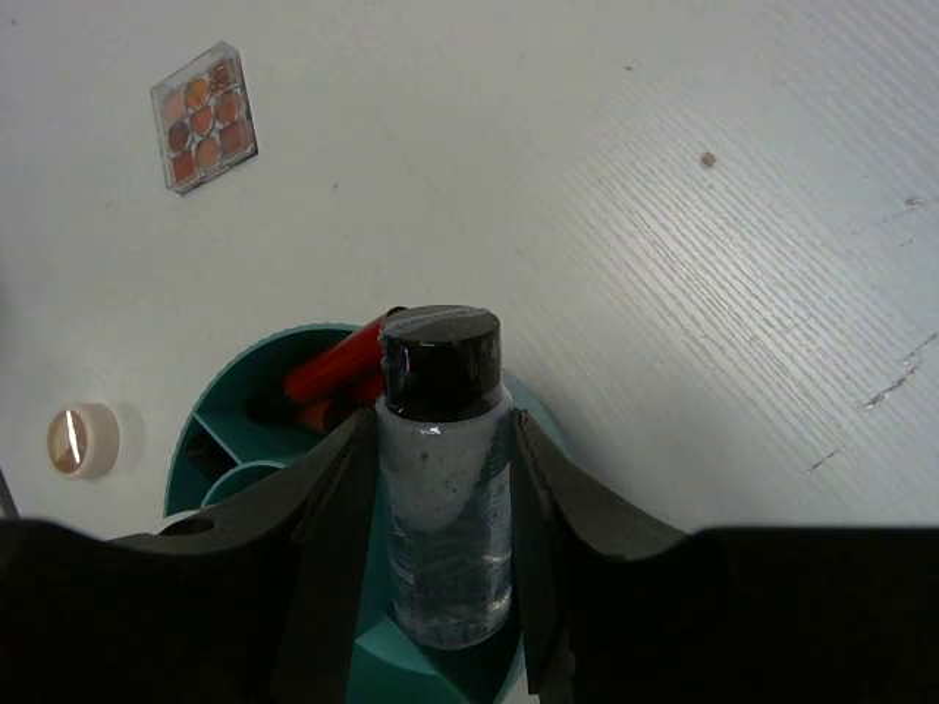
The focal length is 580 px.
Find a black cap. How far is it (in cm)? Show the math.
Position in the image: (442, 363)
Edges: (384, 365), (500, 362)
Span in pixels = sqrt((500 - 384)^2 + (365 - 362)^2) = 116 px
True span ≈ 2.7 cm
Distance = focal length * true span / span in pixels = 580 * 2.7 / 116 = 13.5 cm
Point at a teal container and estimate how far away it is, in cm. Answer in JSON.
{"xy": [392, 671], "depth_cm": 24.8}
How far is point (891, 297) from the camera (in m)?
0.21
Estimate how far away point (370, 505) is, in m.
0.13
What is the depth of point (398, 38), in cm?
29.9
